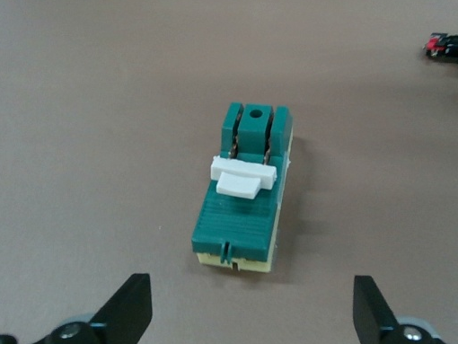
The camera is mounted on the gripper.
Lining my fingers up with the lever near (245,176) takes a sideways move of six millimetres to the left.
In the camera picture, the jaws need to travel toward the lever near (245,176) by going up.
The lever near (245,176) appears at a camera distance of two hundred millimetres.
